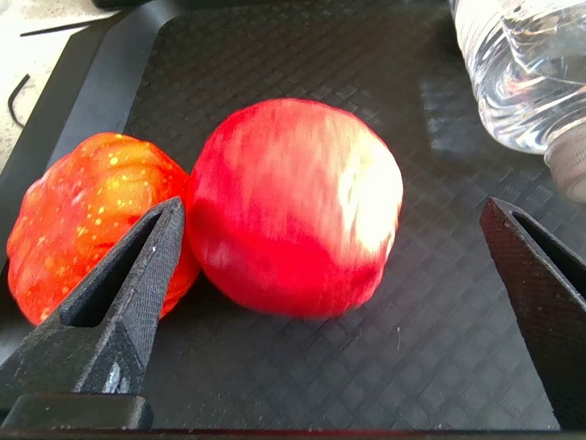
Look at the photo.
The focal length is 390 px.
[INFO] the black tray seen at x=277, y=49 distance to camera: 10.8 inches
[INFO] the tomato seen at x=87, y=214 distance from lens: 5.6 inches
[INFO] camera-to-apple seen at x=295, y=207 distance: 4.9 inches
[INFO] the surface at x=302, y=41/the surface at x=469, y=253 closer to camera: the surface at x=469, y=253
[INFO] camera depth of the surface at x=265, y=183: 5.0 inches
